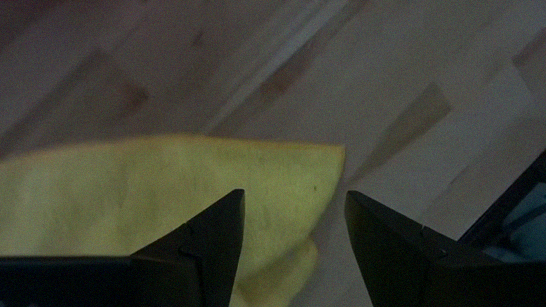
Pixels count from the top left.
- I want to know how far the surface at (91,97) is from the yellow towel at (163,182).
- Approximately 73 mm
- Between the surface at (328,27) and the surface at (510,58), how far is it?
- Approximately 176 mm
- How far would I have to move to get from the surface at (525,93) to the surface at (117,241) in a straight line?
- Approximately 361 mm
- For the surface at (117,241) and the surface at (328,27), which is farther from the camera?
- The surface at (328,27)
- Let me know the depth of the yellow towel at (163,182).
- Approximately 181 mm
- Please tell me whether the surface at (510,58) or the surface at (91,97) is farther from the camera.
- The surface at (510,58)
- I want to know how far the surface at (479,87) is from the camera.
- Approximately 242 mm
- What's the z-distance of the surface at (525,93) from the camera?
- Approximately 255 mm
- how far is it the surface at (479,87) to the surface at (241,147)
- Approximately 217 mm
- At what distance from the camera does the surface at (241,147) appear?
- Approximately 195 mm
